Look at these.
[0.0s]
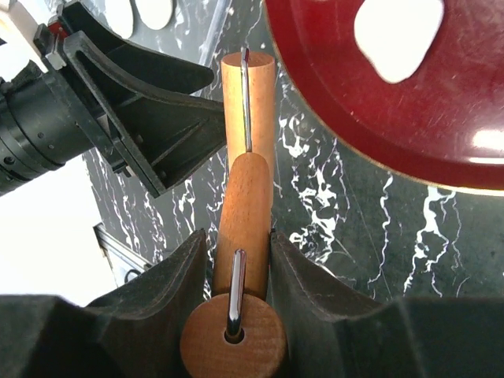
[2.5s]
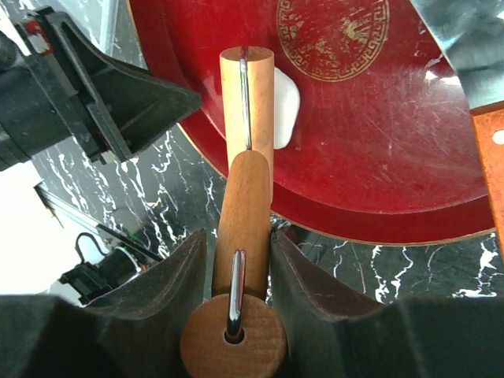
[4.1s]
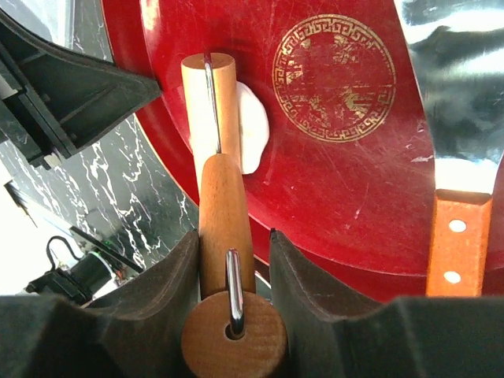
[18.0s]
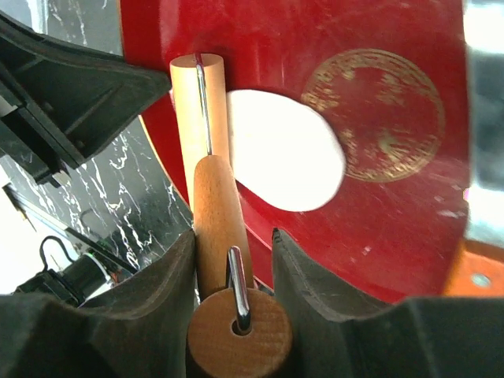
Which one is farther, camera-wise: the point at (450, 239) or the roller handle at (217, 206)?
the point at (450, 239)
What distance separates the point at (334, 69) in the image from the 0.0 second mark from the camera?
around 27.9 cm
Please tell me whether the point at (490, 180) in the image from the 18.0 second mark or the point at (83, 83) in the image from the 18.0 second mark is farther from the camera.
the point at (83, 83) in the image from the 18.0 second mark
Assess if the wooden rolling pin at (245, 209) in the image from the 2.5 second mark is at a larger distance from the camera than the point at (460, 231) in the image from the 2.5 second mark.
no
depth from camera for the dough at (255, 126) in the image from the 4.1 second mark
around 21.8 cm
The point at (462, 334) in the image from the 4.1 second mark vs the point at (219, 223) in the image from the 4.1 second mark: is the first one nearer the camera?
yes
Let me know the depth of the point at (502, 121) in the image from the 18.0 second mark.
around 12.8 cm
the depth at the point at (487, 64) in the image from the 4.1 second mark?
around 13.1 cm
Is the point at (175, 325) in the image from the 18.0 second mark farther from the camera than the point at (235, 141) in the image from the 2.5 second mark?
no
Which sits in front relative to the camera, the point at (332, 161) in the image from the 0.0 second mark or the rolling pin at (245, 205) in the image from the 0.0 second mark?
the rolling pin at (245, 205) in the image from the 0.0 second mark
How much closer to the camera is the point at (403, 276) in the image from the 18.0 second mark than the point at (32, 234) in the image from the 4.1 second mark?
60.2 cm
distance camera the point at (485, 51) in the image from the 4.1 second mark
around 12.9 cm
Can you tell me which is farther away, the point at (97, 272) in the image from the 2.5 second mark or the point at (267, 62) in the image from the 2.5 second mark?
the point at (97, 272) in the image from the 2.5 second mark
